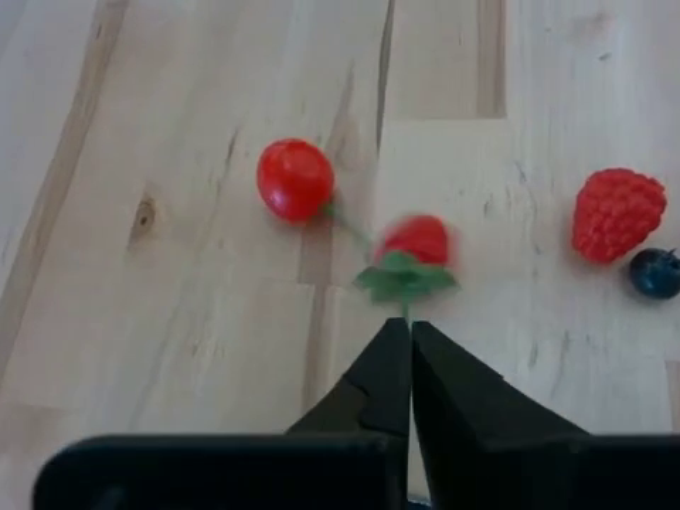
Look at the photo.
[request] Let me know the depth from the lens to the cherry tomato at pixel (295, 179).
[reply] 14.1cm
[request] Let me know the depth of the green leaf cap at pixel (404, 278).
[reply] 13.6cm
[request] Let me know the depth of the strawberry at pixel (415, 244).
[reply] 13.9cm
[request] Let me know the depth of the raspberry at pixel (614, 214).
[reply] 12.3cm
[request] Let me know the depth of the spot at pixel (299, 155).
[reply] 14.4cm
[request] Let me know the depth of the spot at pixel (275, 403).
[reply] 13.7cm
